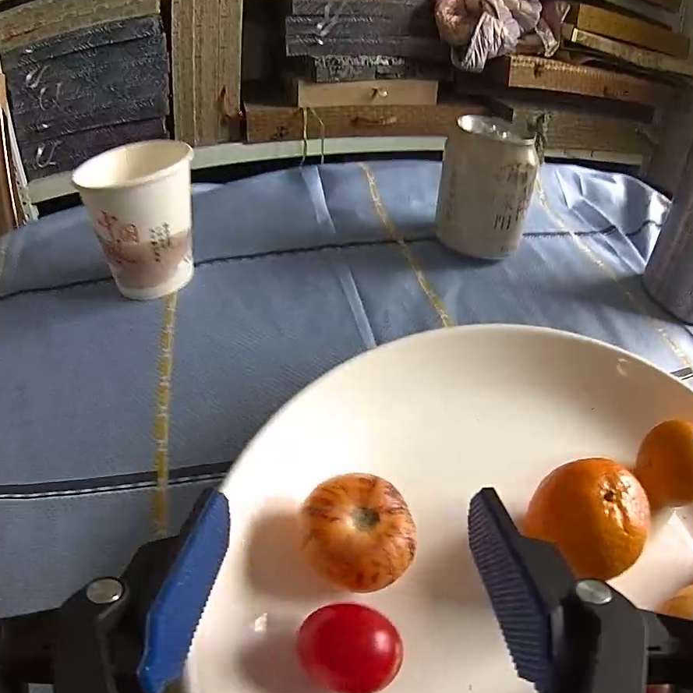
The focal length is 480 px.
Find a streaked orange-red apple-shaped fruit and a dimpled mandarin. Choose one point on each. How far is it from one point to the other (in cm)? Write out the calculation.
Streaked orange-red apple-shaped fruit: at (359, 532), depth ≈ 14.3 cm
Dimpled mandarin: at (589, 517), depth ≈ 13.9 cm
Difference across the image ≈ 7.6 cm
Depth difference = 14.3 − 13.9 = 0.4 cm
Straight-line distance = √(difference across the image² + depth difference²) = √(7.6² + 0.4²) = 7.6 cm
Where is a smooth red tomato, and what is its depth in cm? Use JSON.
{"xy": [349, 647], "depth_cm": 12.1}
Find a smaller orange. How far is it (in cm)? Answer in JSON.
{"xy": [675, 462], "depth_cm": 16.4}
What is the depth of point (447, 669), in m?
0.138
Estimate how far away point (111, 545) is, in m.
0.170
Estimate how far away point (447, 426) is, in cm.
20.2
